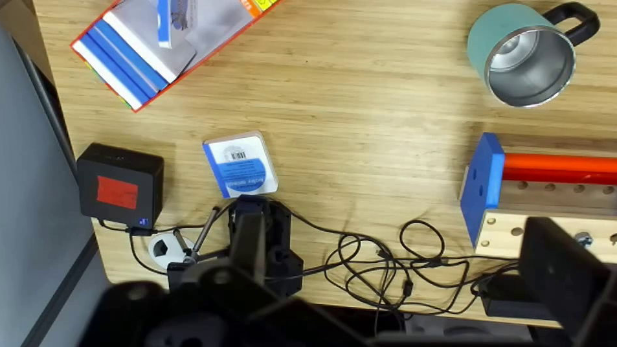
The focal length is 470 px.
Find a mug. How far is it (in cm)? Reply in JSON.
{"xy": [521, 52], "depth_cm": 60.1}
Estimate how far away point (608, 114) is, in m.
0.648
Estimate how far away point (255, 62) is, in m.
0.654
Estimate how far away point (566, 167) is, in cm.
61.5
